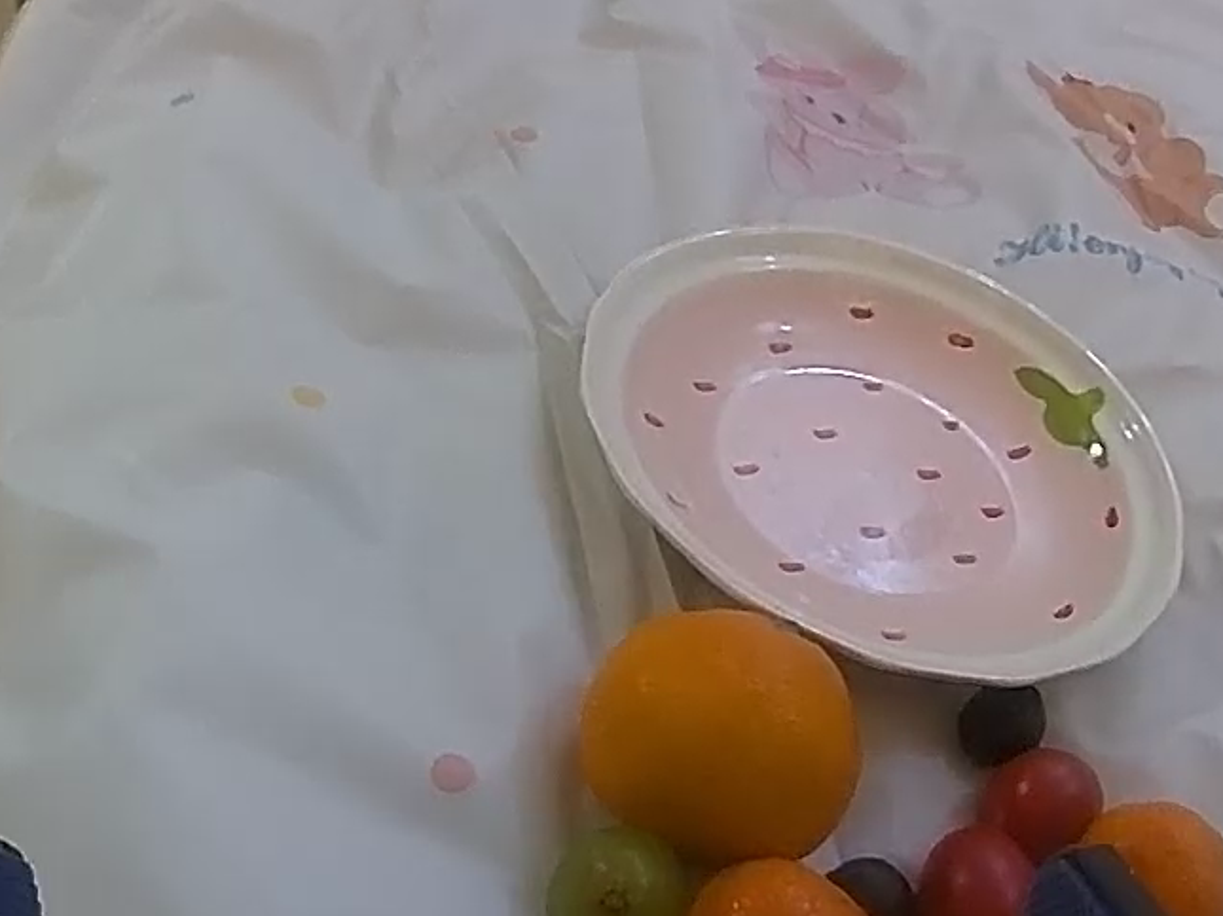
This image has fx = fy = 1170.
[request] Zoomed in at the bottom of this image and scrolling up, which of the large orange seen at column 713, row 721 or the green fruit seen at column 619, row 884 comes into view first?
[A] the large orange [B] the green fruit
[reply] [B] the green fruit
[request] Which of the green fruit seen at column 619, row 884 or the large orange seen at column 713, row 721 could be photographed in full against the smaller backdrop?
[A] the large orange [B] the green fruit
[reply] [B] the green fruit
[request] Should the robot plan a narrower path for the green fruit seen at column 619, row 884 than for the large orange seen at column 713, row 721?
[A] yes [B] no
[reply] [A] yes
